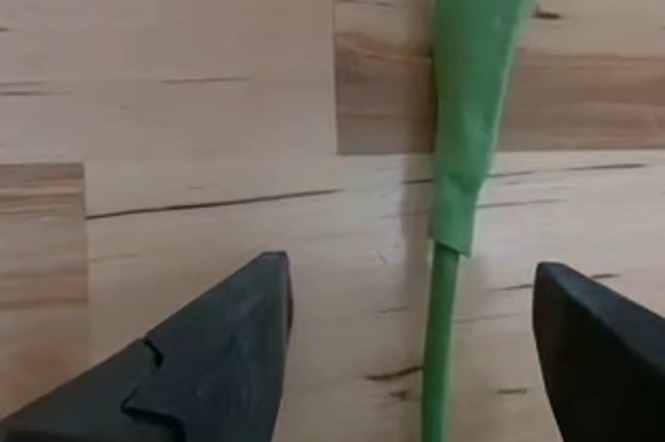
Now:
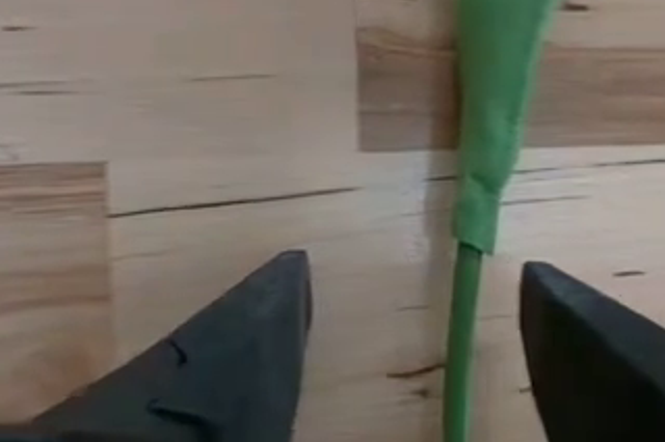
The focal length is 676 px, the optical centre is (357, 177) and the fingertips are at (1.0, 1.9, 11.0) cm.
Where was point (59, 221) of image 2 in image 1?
[34, 221]
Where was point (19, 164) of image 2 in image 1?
out of view
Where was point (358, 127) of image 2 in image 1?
[337, 130]
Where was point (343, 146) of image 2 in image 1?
[322, 149]
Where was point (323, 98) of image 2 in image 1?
[301, 102]
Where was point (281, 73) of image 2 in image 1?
[259, 77]
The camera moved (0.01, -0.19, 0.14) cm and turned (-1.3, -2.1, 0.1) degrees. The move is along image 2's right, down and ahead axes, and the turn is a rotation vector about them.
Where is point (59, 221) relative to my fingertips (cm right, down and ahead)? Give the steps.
Same point in image 1: (34, 221)
Lens distortion: small
Corrected for the turn = (34, 221) rotated by (1.3, 2.1, -0.1) degrees = (64, 206)
Parallax in y = 206 - 221 = -15 px
Pixels from centre = 206 - 177 = 29 px
Depth = (focal length * move down - pixels from centre * move ahead) / parallax = (676 * (-0.19) - 29 * 0.14) / (-15) = (-128.44 - 4.06) / (-15) = -132.5 / (-15) = 8.8 cm
Right of the camera = (x - centre x) * depth / focal length = (59 - 357) * 8.8 / 676 = -3.9 cm
Down from the camera = (y - centre y) * depth / focal length = (221 - 177) * 8.8 / 676 = 0.6 cm
From the fingertips = (right, down, depth) - fingertips = (-3.9, 0.6, 8.8) - (1.0, 1.9, 11.0) = (-4.9, -1.3, -2.2) cm
Is that point where the fingertips would close? no
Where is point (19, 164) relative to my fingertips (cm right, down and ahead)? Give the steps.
Same point in image 1: out of view, so can't triangulate
Depth: about 9.2 cm
Right of the camera = (x - centre x) * depth / focal length = (19 - 357) * 9.2 / 676 = -4.6 cm
Down from the camera = (y - centre y) * depth / focal length = (164 - 177) * 9.2 / 676 = -0.2 cm
From the fingertips = (right, down, depth) - fingertips = (-4.6, -0.2, 9.2) - (1.0, 1.9, 11.0) = (-5.6, -2.1, -1.8) cm
Is that point where the fingertips would close? no
